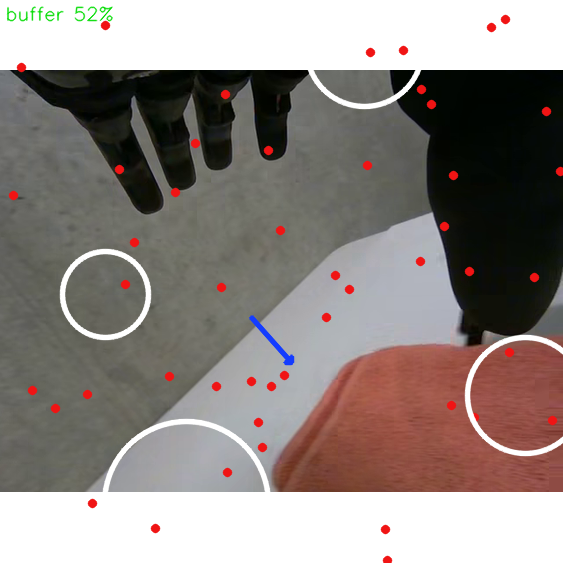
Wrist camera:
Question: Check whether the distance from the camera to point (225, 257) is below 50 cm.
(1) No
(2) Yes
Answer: 1

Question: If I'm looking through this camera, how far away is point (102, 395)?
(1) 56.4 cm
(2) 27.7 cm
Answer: 1

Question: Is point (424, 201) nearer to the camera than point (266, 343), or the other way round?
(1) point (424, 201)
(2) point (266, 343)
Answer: 2

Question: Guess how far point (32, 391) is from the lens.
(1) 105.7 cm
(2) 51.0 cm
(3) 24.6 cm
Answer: 2

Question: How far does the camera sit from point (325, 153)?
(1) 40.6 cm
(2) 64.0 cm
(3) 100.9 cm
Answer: 3

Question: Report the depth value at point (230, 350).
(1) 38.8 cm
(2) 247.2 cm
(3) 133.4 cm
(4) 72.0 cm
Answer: 4

